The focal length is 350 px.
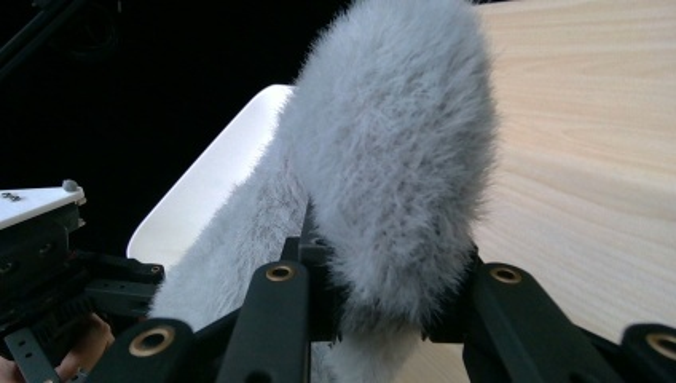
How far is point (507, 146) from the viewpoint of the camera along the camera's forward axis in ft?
1.00

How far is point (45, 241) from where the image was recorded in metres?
0.20

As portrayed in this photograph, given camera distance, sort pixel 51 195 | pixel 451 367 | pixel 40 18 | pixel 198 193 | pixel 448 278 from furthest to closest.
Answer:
pixel 40 18 > pixel 198 193 > pixel 451 367 > pixel 51 195 > pixel 448 278

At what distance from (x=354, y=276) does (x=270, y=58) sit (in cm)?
110.8

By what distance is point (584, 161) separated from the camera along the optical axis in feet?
0.85

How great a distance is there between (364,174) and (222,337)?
0.04 metres

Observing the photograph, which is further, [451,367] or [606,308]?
[451,367]

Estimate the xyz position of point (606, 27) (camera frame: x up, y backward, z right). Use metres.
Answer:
(0.152, -0.317, 0.249)

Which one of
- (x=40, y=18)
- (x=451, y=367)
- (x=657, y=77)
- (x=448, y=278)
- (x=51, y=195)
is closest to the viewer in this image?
(x=448, y=278)

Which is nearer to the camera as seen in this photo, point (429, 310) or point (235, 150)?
point (429, 310)

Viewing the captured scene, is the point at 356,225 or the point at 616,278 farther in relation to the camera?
the point at 616,278

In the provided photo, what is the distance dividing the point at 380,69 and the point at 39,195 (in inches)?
8.65

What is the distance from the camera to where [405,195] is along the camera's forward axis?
0.227 feet

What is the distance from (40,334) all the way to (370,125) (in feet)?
0.73

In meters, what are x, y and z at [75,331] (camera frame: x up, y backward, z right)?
(-0.087, -0.215, -0.163)

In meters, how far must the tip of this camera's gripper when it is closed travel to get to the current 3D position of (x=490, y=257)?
0.18

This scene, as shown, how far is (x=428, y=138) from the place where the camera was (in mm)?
68

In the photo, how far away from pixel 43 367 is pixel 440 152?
0.683 ft

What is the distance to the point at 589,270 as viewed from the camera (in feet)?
0.71

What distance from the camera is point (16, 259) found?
185 millimetres

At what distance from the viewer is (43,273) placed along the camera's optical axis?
20.1 cm

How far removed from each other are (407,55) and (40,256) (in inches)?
9.10

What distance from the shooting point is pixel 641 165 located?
0.23 metres

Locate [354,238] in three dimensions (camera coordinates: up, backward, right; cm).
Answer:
(-1.0, -7.4, 0.4)

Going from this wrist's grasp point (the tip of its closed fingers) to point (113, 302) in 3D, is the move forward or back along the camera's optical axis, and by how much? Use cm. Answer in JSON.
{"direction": "forward", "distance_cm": 9.6}

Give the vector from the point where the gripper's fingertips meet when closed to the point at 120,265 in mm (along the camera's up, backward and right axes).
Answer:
(-39, -112, -150)

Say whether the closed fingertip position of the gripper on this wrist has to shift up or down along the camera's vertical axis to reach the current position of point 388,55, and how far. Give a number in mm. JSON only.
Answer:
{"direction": "up", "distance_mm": 38}
